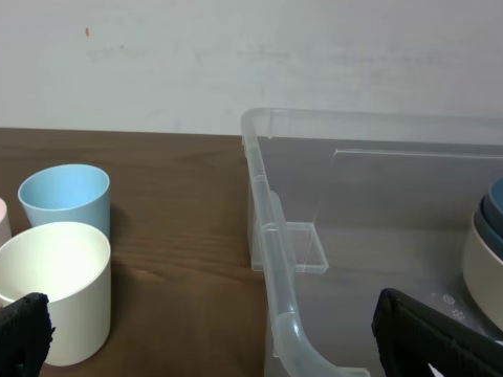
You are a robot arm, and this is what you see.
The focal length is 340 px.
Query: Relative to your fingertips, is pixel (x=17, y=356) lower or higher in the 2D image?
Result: lower
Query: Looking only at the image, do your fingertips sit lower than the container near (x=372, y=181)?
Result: yes
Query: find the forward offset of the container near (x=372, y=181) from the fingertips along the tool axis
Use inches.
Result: 10.0 in
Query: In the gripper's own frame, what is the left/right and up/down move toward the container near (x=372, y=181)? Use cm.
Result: 17.5 cm to the right; 7.7 cm down
